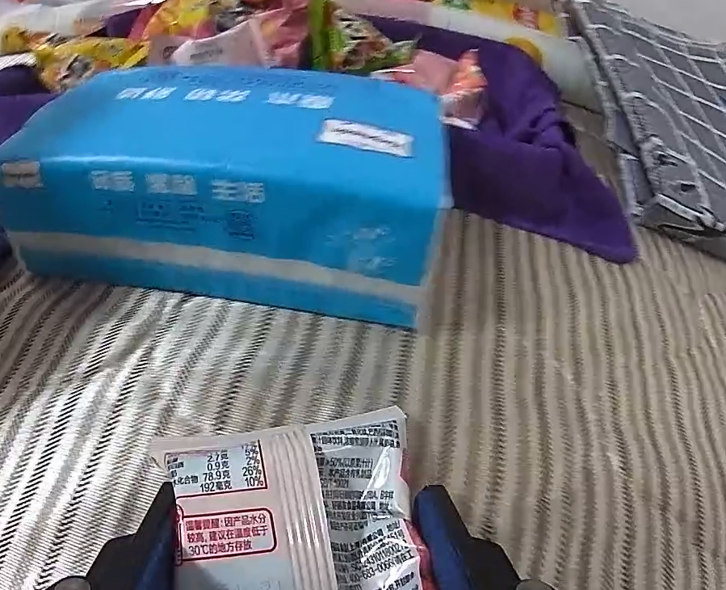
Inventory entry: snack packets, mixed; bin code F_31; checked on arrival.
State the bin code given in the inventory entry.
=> The bin code is F_31.
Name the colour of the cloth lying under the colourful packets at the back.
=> Purple
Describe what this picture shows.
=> A gripper holds a small printed packet above a striped cloth, with a blue package, a purple cloth and colourful wrapped packets behind it.
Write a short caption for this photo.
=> Gripper holding a packet over striped fabric
the depth at pixel (464, 214)? Measure in m.
=> Estimated at 0.226 metres.
